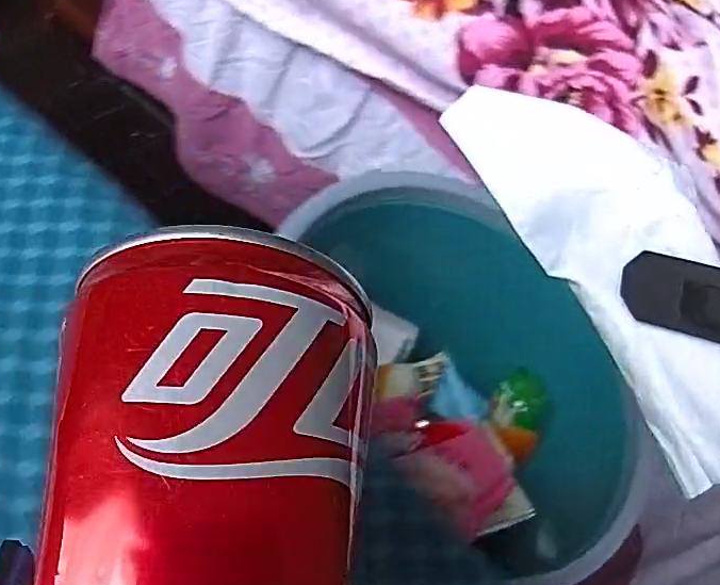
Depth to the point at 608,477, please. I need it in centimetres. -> approximately 34.9 centimetres
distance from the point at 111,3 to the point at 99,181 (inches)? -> approximately 19.4 inches
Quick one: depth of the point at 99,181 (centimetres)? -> approximately 24.0 centimetres
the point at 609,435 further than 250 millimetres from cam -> yes
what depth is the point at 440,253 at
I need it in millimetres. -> approximately 423 millimetres
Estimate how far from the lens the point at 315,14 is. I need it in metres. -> approximately 0.473 metres
